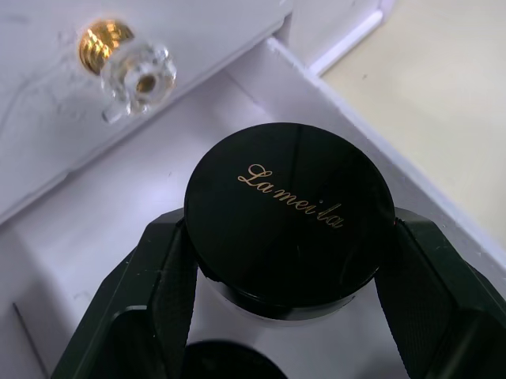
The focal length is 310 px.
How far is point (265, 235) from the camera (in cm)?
7.2
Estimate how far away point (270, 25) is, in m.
0.12
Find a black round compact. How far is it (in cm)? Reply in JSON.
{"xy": [290, 216], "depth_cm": 7.5}
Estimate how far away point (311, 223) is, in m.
0.07
